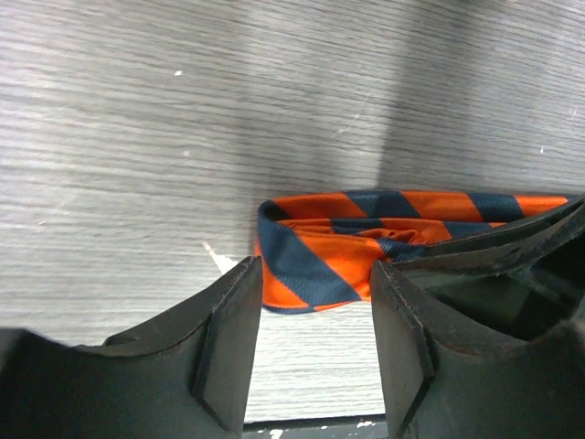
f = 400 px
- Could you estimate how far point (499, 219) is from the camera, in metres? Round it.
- roughly 0.19 m
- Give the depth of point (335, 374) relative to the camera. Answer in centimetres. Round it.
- roughly 22 cm
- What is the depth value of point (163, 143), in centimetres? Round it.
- roughly 16 cm
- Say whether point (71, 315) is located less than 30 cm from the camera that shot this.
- yes
